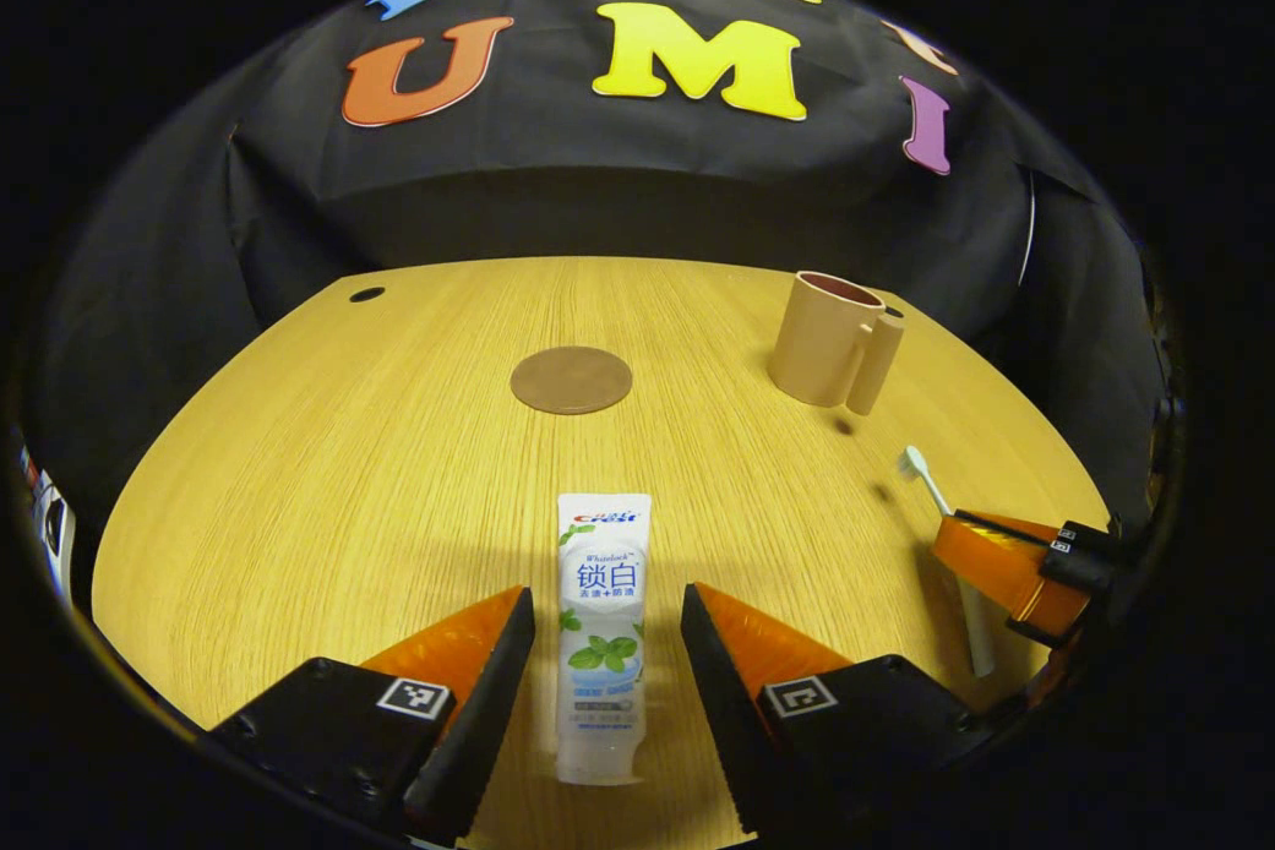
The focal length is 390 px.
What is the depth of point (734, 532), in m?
0.20
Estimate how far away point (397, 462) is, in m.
0.23
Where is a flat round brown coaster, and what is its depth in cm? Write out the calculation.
Pixel: (570, 379)
Opposite edges: (510, 380), (632, 380)
Apparent span = 632 - 510 = 122 px
Physical span ~ 9.7 cm
Distance from the camera = focal length * physical span / apparent span = 390 * 9.7 / 122 = 31.0 cm
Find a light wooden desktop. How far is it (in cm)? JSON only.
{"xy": [348, 478], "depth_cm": 21.3}
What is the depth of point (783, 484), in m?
0.23
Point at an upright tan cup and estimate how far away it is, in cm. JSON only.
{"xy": [822, 354], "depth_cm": 25.4}
